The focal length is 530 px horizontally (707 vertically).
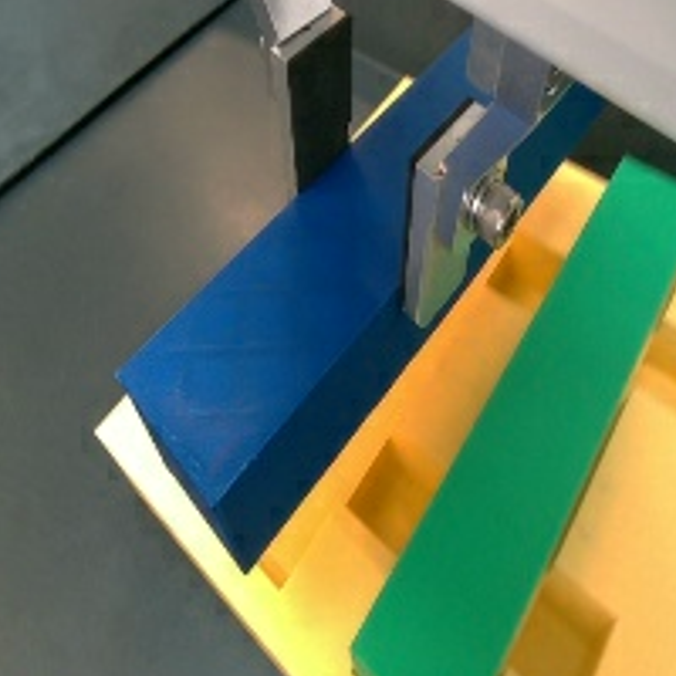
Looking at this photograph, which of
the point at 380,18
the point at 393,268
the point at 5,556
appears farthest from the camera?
the point at 380,18

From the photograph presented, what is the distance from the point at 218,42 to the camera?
17.91 inches

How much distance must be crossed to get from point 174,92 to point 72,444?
9.39 inches

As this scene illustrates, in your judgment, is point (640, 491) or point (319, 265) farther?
point (640, 491)

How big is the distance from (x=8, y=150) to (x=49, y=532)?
235 mm

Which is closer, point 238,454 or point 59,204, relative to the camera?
point 238,454

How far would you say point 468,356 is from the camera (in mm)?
227

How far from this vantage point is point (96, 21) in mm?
422

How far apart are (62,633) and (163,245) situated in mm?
185

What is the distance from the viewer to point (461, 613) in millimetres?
155

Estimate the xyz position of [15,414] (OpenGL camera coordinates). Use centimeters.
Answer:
(-18.4, -3.3, -29.9)

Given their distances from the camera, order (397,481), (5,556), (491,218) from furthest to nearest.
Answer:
1. (5,556)
2. (397,481)
3. (491,218)

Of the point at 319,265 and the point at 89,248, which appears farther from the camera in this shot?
the point at 89,248

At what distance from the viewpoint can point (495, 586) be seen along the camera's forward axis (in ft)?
0.519

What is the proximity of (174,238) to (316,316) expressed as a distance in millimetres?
238

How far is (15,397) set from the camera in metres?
0.305

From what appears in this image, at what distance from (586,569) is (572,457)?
0.111 ft

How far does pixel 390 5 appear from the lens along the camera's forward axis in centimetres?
43.4

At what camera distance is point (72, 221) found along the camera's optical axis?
36.8 cm

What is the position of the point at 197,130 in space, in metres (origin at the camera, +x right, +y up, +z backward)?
(-0.107, 0.119, -0.402)

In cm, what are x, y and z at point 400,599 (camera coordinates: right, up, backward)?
(1.9, -6.0, -15.9)

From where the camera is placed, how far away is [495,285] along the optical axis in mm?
273

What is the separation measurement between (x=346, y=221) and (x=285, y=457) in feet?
0.183
